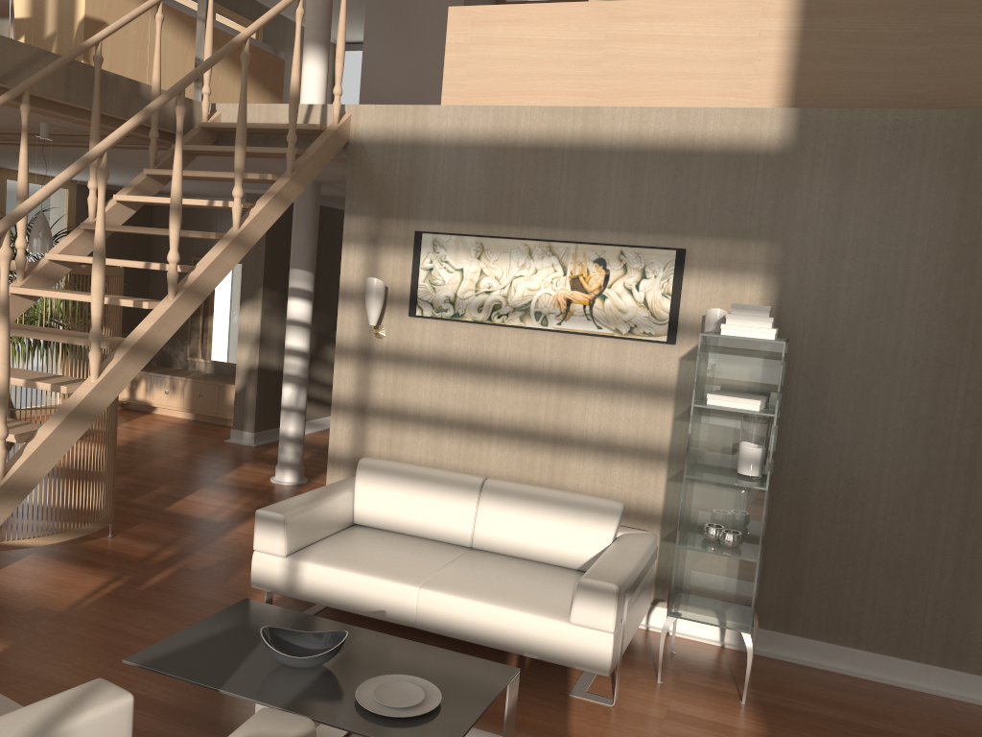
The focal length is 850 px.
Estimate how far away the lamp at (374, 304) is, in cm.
491.0
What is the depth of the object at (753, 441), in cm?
386.2
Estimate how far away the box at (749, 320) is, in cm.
379.8
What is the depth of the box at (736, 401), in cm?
383.2
